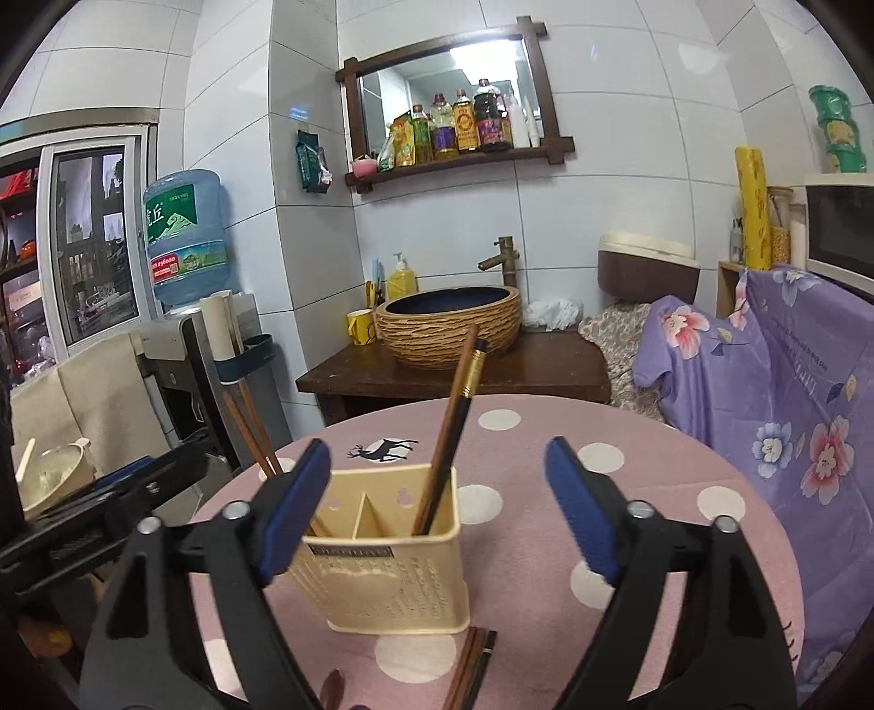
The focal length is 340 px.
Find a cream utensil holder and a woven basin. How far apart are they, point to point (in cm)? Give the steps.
Cream utensil holder: at (375, 578), depth ≈ 18.1 cm
Woven basin: at (423, 329), depth ≈ 73.5 cm
Difference in the image plane ≈ 19.9 cm
Depth difference = 73.5 − 18.1 = 55.4 cm
Straight-line distance = √(difference in the image plane² + depth difference²) = √(19.9² + 55.4²) = 58.9 cm
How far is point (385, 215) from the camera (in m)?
1.112
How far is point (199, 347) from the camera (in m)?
0.715
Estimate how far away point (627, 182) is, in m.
0.830
